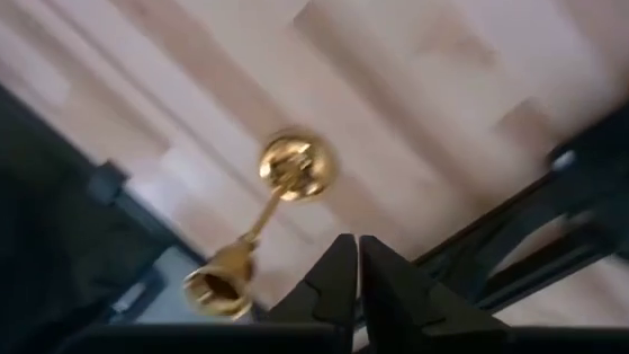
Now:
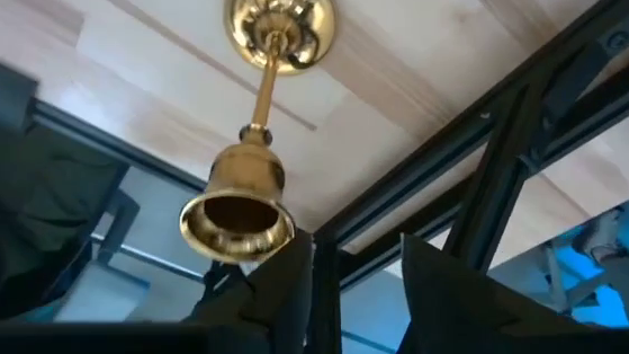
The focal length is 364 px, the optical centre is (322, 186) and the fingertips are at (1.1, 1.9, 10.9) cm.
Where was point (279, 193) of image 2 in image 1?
[244, 283]
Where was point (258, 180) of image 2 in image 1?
[235, 272]
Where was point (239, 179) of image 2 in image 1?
[226, 267]
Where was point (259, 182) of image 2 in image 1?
[235, 272]
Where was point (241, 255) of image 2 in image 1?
[216, 311]
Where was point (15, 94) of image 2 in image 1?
[110, 183]
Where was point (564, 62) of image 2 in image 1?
[493, 231]
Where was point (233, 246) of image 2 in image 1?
[213, 306]
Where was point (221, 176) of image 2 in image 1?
[217, 262]
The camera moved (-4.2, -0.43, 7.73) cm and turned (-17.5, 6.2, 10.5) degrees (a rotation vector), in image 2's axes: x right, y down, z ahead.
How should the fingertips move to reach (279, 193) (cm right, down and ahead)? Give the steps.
Match in image 1: (244, 283)
Lens distortion: small
Without the rotation = (244, 283) rotated by (17.5, -6.2, -10.5) degrees = (214, 187)
Disparity in x = 214 − 279 = -65 px
Pixels from centre = 214 − 322 = -108 px
Depth = (focal length × move right − pixels from centre × move ahead) ÷ disparity = (364 × (-4.2) − (-108) × 7.73) ÷ (-65) = (-1528.8 − (-834.84)) ÷ (-65) = -693.96 ÷ (-65) = 10.7 cm
Right of the camera = (x − centre x) × depth ÷ focal length = (279 − 322) × 10.7 ÷ 364 = -1.3 cm
Down from the camera = (y − centre y) × depth ÷ focal length = (193 − 186) × 10.7 ÷ 364 = 0.2 cm
Offset = (right, down, depth) − fingertips = (-1.3, 0.2, 10.7) − (1.1, 1.9, 10.9) = (-2.4, -1.7, -0.2) cm
If I closed now, would that point be between the fingertips? maybe
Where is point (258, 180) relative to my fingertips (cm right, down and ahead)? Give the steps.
Match in image 1: (235, 272)
Lens distortion: small
Without the rotation = (235, 272) rotated by (17.5, -6.2, -10.5) degrees = (203, 179)
Disparity in x = 203 − 258 = -55 px
Pixels from centre = 203 − 322 = -119 px
Depth = (focal length × move right − pixels from centre × move ahead) ÷ disparity = (364 × (-4.2) − (-119) × 7.73) ÷ (-55) = (-1528.8 − (-919.87)) ÷ (-55) = -608.93 ÷ (-55) = 11.1 cm
Right of the camera = (x − centre x) × depth ÷ focal length = (258 − 322) × 11.1 ÷ 364 = -2.0 cm
Down from the camera = (y − centre y) × depth ÷ focal length = (180 − 186) × 11.1 ÷ 364 = -0.2 cm
Offset = (right, down, depth) − fingertips = (-2.0, -0.2, 11.1) − (1.1, 1.9, 10.9) = (-3.1, -2.1, 0.2) cm
If I closed now, would that point be between the fingertips? no
